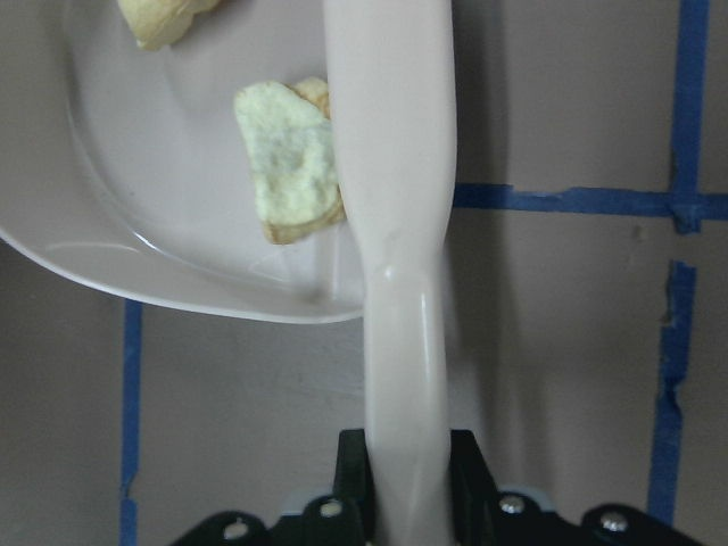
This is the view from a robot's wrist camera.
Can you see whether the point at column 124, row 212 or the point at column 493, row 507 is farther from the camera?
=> the point at column 124, row 212
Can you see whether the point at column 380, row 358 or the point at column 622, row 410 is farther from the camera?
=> the point at column 622, row 410
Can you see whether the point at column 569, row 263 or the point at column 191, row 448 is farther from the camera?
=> the point at column 191, row 448
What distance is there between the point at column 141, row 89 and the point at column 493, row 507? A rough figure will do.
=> 25 centimetres
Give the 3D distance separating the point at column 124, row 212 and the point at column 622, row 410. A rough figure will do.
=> 25 centimetres
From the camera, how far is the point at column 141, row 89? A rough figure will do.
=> 26 centimetres
